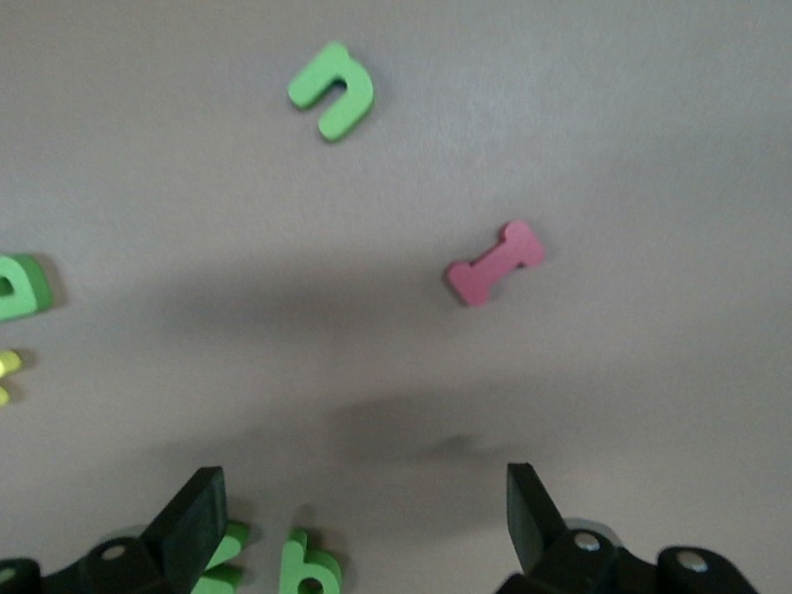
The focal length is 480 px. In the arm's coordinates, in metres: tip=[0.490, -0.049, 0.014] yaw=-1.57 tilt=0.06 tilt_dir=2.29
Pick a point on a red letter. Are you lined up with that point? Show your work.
Red letter: at (495, 262)
Spot straight below the gripper: (372, 446)
Error right in the image ≈ 0.045 m
Error up in the image ≈ 0.070 m
Image right, in the arm's axes = (cos(yaw), sin(yaw)) = (cos(-1.57), sin(-1.57)) = (0.001, -1.000)
Image up, in the arm's axes = (-sin(yaw), cos(yaw)) = (1.000, 0.001)
Move = error right * image right + error up * image up = 0.045 * (0.001, -1.000) + 0.070 * (1.000, 0.001) = (0.070, -0.045) m
Target = tip + move = (0.490, -0.049) + (0.070, -0.045) = (0.560, -0.094) m
Distance to move = sqrt(0.070^2 + (-0.045)^2) = 0.083 m
Lined up (within 0.02 m)? 0.083 >= 0.02, so no
